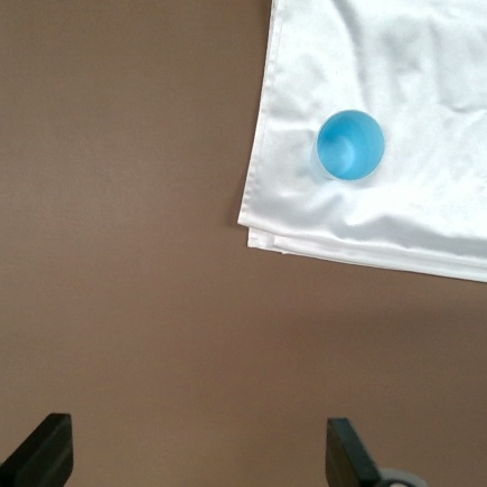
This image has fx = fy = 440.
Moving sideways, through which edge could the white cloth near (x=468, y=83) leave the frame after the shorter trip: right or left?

right

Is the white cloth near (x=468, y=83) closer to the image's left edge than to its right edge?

no

